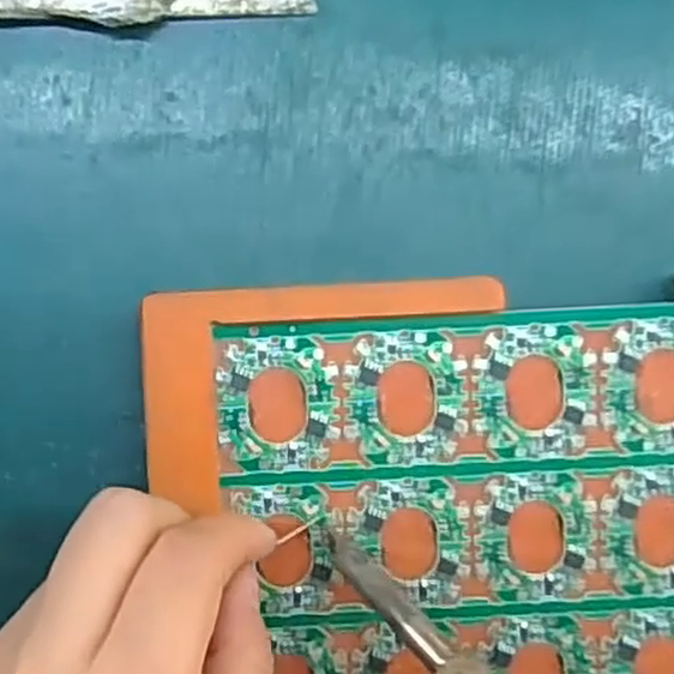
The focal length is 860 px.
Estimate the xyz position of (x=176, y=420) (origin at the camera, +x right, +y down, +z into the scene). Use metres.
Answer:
(-0.042, 0.022, 0.219)

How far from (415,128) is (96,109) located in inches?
3.37

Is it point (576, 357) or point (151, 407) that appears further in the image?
point (576, 357)

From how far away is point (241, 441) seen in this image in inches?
8.91

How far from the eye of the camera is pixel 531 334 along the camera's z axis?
9.47 inches

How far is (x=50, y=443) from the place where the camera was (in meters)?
0.227

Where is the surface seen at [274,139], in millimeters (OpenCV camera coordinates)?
(-19, -52, 239)

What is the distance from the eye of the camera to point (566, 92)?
0.830 ft

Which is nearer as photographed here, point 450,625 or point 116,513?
point 116,513

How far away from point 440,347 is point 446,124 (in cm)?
6.1

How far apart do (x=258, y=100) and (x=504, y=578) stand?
14.5 centimetres

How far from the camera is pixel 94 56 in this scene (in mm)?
230

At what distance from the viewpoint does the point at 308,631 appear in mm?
229

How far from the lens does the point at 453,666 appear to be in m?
0.201

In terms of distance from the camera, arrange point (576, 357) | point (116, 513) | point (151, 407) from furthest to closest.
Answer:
point (576, 357) → point (151, 407) → point (116, 513)

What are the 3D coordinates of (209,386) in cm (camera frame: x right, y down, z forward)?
(-3.4, 1.4, 22.2)

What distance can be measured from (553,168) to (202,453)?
0.402ft

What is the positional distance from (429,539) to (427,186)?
95 mm

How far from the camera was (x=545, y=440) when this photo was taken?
241mm

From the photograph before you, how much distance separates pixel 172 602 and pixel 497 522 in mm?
102

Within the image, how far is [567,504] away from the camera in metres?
0.243

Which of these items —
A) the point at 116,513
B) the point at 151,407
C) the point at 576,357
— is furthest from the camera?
the point at 576,357
